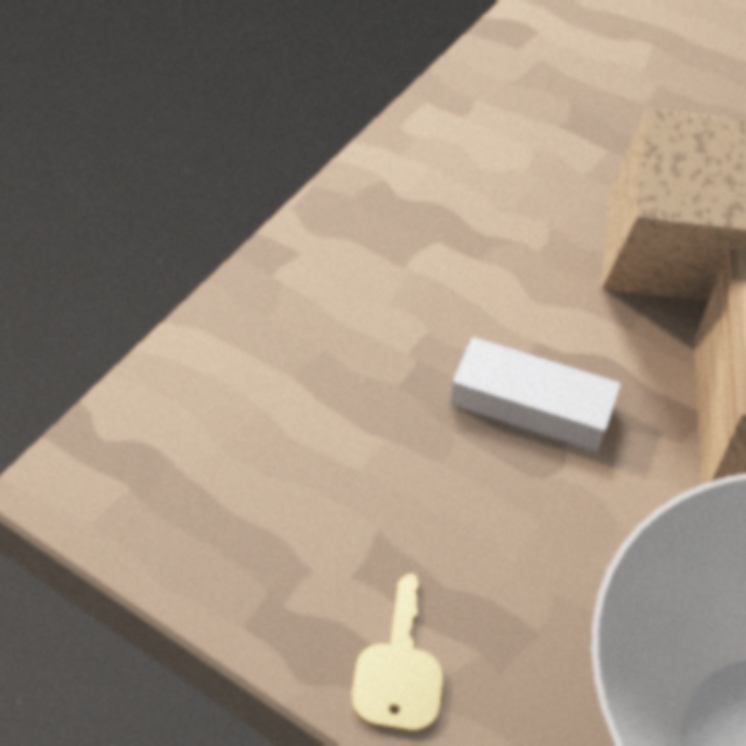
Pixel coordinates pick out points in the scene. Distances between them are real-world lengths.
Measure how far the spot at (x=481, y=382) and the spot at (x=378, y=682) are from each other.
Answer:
Approximately 4.8 inches.
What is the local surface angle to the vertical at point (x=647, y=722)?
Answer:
Approximately 39°.
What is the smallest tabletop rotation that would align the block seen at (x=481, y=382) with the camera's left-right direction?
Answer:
Approximately 20°.
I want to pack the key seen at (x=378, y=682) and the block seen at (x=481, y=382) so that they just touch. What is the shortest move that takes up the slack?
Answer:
Approximately 3.0 inches.
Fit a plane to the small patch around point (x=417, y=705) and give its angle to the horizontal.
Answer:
Approximately 0°.
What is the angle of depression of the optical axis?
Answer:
Approximately 50°.
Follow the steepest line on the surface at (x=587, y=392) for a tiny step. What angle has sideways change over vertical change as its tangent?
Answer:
Approximately 90°.
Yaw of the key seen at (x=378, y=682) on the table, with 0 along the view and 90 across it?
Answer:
Approximately 3°.
